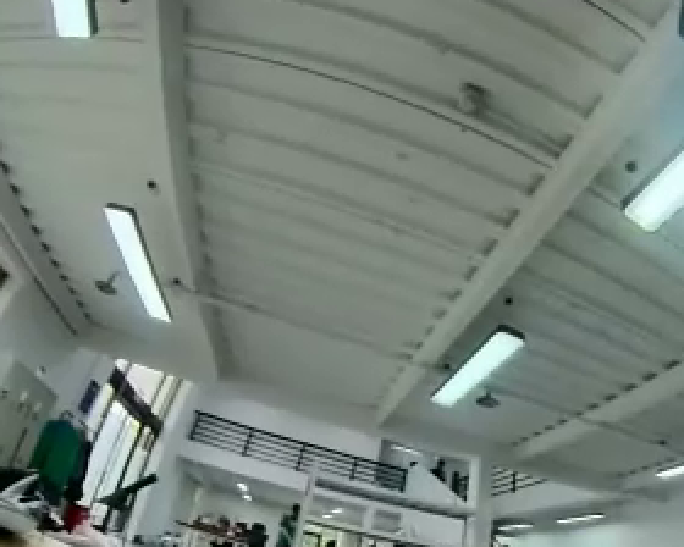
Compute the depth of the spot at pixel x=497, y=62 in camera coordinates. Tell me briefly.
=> Roughly 1.46 m from the viewpoint.
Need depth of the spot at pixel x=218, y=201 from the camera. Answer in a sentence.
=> The depth is 2.44 m.
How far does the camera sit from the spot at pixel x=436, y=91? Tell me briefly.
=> Around 1.64 m.
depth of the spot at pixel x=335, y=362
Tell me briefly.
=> Estimated at 3.61 m.
